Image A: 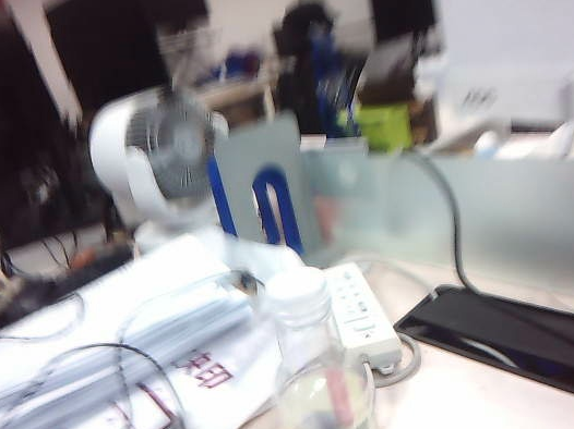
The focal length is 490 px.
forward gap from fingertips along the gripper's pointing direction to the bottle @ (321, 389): 13.7 centimetres
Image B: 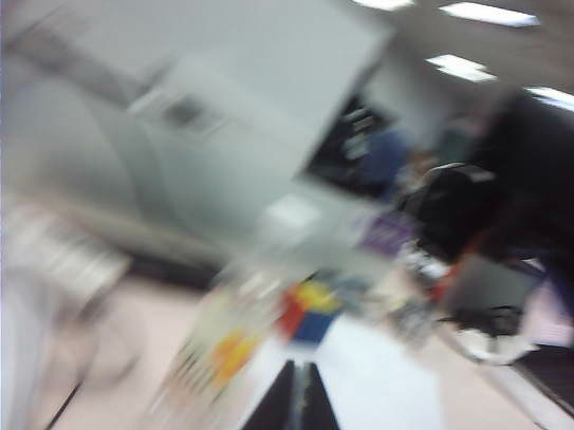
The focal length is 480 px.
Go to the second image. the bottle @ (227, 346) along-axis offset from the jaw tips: 20.8 centimetres
